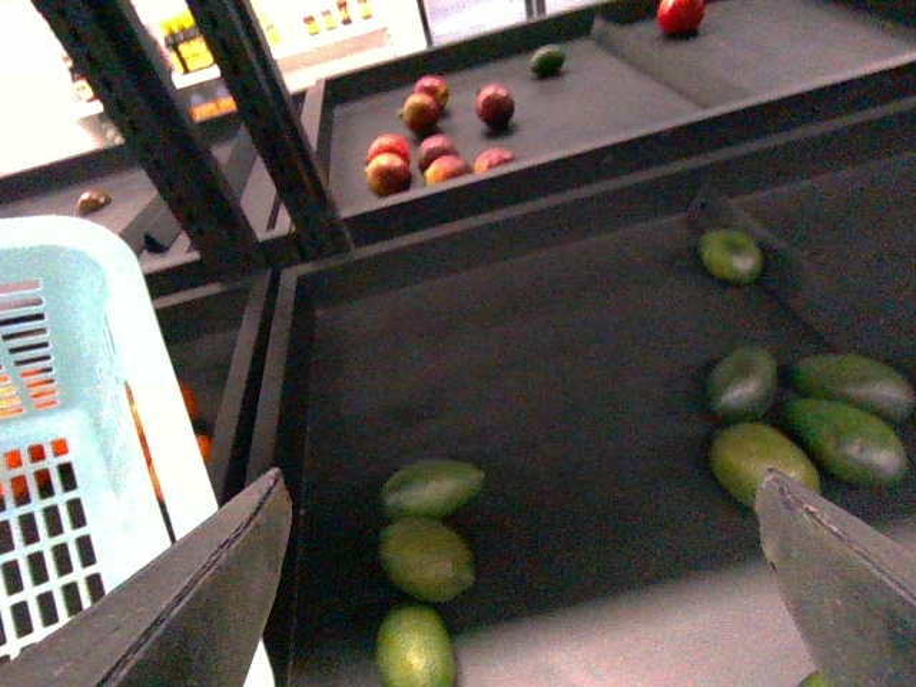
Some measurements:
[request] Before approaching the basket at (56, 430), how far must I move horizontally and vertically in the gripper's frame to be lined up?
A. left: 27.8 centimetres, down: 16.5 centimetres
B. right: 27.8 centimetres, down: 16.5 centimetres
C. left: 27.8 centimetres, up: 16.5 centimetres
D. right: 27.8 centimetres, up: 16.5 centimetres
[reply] A.
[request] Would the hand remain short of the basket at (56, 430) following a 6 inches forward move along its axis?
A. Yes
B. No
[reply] A.
